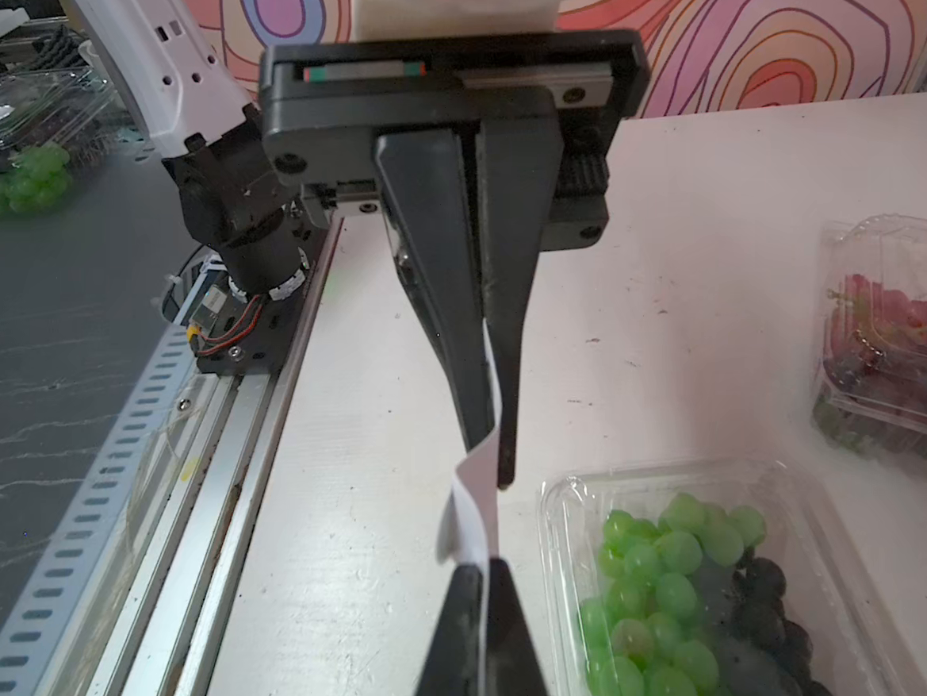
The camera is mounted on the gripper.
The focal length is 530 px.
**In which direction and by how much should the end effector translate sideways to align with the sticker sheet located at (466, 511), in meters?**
left 0.004 m

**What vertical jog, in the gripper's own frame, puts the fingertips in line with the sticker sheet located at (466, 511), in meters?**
up 0.011 m

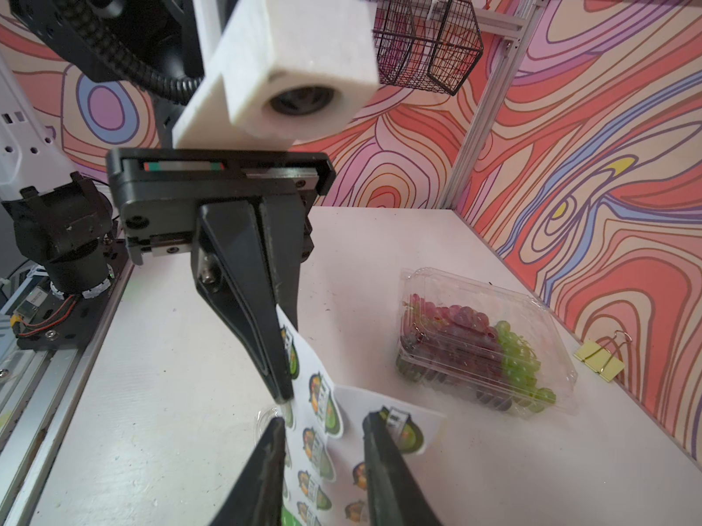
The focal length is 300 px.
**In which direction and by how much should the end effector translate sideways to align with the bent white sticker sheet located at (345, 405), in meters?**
right 0.005 m

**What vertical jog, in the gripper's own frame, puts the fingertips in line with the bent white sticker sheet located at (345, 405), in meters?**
up 0.005 m

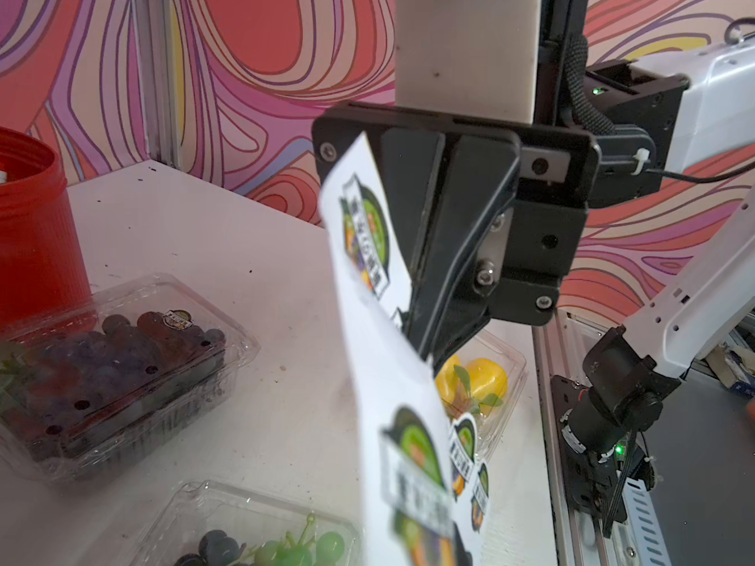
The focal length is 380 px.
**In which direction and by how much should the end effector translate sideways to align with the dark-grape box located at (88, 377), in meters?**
left 0.250 m

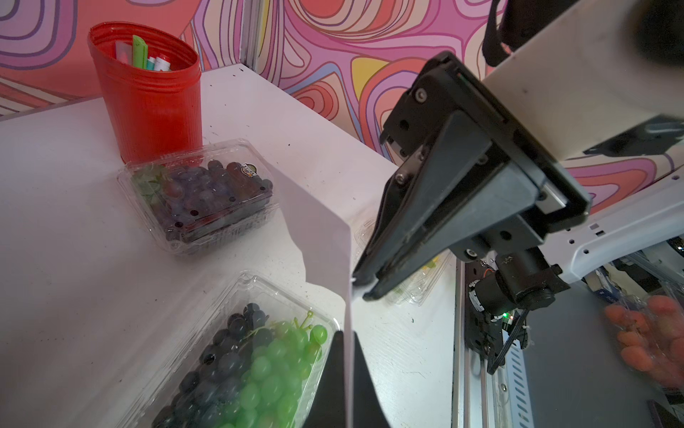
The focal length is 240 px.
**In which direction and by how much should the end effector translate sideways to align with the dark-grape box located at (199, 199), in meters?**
left 0.172 m

